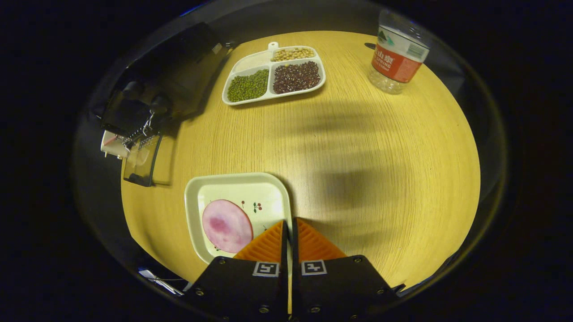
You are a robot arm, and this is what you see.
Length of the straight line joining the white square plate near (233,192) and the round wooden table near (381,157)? around 17.6 cm
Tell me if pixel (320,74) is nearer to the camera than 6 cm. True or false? false
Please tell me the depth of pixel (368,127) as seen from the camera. around 14.3 cm
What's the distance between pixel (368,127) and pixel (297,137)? around 8.5 cm
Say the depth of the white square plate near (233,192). around 15.9 cm
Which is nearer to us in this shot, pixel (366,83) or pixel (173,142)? pixel (366,83)
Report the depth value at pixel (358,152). around 14.0 cm
